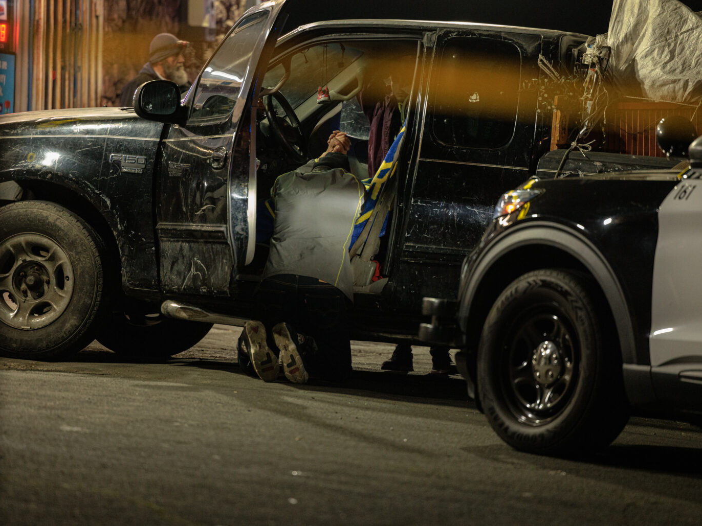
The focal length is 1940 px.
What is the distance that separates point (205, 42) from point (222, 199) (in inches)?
728

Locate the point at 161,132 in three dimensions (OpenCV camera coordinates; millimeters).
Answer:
(-1185, -821, 12154)

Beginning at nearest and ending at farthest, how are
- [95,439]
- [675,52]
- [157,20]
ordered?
[95,439] < [675,52] < [157,20]

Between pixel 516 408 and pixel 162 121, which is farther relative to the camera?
pixel 162 121

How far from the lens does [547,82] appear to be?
11.1 meters

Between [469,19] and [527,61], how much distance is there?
32.6 ft

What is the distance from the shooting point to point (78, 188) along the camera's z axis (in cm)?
1200

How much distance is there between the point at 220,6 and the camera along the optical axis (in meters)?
29.5

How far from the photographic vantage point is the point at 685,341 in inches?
291

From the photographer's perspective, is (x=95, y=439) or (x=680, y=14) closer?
(x=95, y=439)

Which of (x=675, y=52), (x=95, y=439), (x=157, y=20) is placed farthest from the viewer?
(x=157, y=20)

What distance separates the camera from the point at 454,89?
11.3 metres

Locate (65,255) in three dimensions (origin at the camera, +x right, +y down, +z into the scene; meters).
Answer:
(-1.76, -0.04, 11.97)

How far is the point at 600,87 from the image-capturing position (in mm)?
10929

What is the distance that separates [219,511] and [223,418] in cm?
297

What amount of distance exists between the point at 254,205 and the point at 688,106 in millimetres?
2494

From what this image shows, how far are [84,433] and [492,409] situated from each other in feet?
6.19

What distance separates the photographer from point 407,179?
11.3 meters

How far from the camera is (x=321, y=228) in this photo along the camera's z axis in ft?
38.6

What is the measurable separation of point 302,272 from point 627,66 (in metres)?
2.25

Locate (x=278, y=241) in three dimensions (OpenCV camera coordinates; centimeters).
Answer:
(-44, -13, 1166)

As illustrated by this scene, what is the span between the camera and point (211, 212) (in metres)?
11.5

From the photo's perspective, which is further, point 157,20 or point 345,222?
point 157,20
